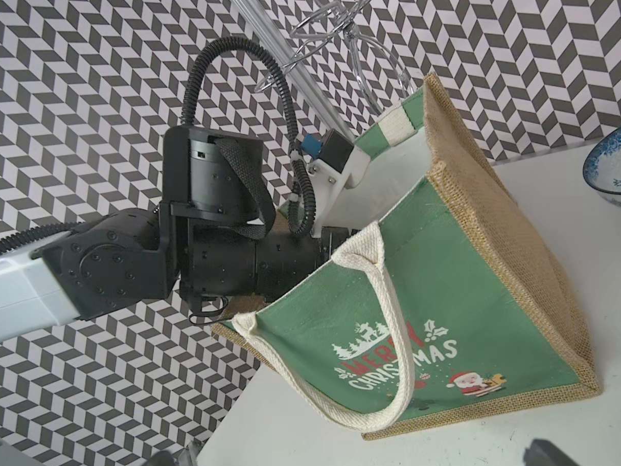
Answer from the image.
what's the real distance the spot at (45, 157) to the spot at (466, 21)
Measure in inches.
~27 inches
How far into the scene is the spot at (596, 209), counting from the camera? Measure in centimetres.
~39 centimetres
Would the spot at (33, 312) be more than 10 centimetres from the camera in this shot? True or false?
true
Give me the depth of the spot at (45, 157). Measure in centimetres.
~61 centimetres
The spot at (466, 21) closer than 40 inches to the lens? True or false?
true
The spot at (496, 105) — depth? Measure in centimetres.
~56 centimetres
